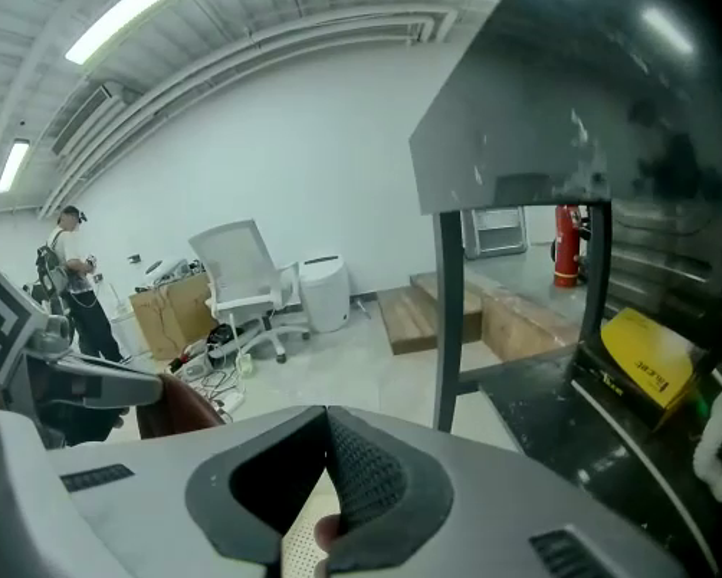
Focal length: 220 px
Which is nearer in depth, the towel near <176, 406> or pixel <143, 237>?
The towel near <176, 406>
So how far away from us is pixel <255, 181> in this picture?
~1.79 meters
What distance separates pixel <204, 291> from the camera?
~1.66 meters
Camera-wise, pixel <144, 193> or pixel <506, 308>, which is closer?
Pixel <506, 308>
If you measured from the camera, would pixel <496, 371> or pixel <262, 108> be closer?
Pixel <496, 371>
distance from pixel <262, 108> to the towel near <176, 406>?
~2.46 meters
